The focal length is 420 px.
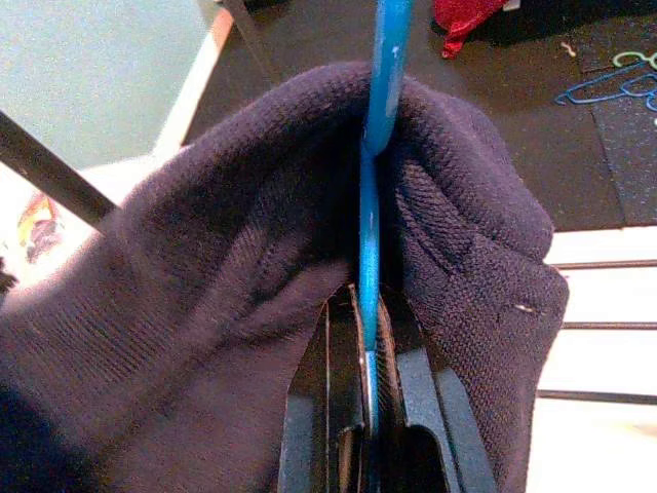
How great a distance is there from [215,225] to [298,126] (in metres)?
0.028

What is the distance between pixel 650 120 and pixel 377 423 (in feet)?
3.813

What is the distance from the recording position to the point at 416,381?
0.072 meters

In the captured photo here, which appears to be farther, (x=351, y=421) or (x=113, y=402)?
(x=113, y=402)

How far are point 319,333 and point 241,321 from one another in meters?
0.030

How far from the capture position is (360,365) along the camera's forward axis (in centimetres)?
7.6

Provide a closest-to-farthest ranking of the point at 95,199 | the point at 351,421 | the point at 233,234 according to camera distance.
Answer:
the point at 351,421 → the point at 233,234 → the point at 95,199

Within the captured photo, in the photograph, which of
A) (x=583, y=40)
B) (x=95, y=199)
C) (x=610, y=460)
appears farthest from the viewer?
(x=583, y=40)

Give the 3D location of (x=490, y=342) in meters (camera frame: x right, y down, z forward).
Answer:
(0.037, 0.023, 0.092)

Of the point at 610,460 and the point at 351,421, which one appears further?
the point at 610,460

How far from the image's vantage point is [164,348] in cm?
9.9

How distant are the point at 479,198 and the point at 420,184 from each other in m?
0.014

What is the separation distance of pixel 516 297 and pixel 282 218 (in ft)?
0.181

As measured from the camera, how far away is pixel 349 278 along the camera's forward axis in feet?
0.358

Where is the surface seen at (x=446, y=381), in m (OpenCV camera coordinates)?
(0.021, 0.025, 0.073)

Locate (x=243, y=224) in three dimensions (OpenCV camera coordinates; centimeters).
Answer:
(-1.9, -0.4, 9.4)

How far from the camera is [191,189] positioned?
3.24 inches

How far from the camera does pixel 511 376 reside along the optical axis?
9.2cm

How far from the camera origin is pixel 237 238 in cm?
9.4

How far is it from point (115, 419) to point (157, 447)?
1.4 cm

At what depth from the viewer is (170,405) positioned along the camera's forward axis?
0.105m

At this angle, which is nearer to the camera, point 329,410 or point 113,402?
point 329,410

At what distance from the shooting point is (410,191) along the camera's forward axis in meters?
0.087
